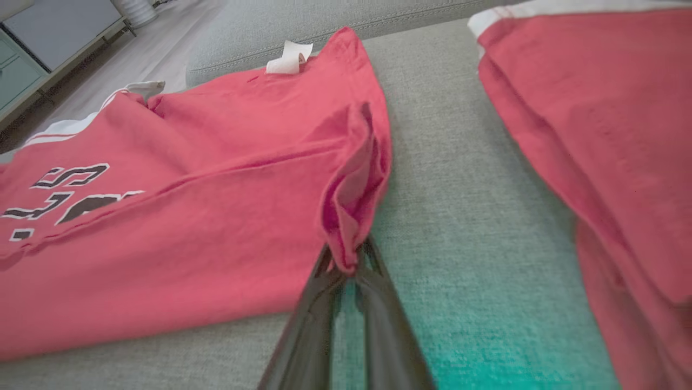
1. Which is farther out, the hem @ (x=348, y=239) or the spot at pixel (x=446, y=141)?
The spot at pixel (x=446, y=141).
